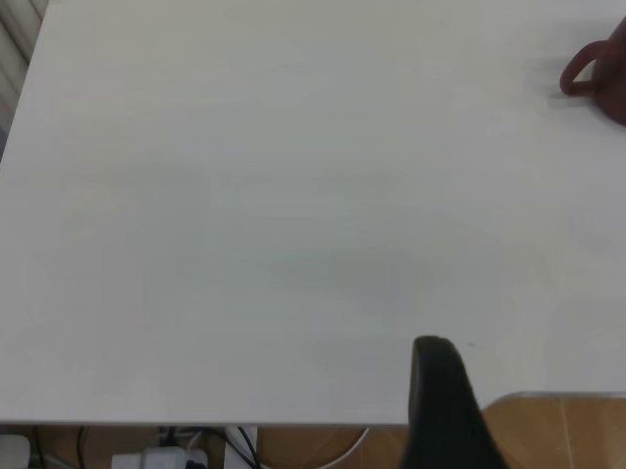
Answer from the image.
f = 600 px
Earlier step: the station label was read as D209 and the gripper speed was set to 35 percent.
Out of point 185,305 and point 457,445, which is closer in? Point 457,445
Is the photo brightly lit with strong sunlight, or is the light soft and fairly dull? The light is soft and fairly dull.
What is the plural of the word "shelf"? The plural of "shelf" is "shelves".
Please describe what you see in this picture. A mostly bare white tabletop is seen from above, with part of a dark reddish-brown mug at the upper right, a dark gripper finger at the bottom, and cables and white plugs below the table's edge.
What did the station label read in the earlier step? The station label read D209.
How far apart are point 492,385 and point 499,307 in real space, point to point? About 62 millimetres
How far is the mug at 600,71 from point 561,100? About 43 millimetres
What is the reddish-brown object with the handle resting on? It is resting on the white tabletop.
